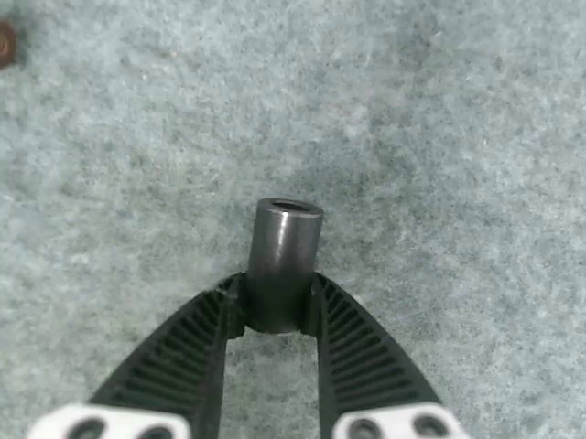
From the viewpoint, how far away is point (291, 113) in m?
0.14

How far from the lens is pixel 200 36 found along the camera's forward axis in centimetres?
13.5

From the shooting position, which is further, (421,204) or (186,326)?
(421,204)

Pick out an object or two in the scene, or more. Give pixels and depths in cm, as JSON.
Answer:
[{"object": "held sleeve", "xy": [284, 247], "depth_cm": 11.5}]

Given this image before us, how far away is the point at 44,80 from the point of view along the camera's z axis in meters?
0.13

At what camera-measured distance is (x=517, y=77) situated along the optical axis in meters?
0.15

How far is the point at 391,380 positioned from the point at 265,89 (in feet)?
0.32

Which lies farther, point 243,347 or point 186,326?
point 243,347

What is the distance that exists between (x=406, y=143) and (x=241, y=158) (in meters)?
0.06

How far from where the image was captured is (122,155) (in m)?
0.13

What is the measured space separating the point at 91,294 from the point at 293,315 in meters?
0.07

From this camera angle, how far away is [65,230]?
12.9 centimetres

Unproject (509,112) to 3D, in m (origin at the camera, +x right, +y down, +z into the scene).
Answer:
(0.076, -0.040, 0.152)

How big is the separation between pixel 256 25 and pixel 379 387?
11.6cm

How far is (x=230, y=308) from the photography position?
0.359ft

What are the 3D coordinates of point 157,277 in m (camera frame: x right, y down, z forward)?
(-0.047, 0.019, 0.133)

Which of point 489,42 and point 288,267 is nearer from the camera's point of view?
point 288,267

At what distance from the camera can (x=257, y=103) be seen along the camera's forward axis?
13.8 cm
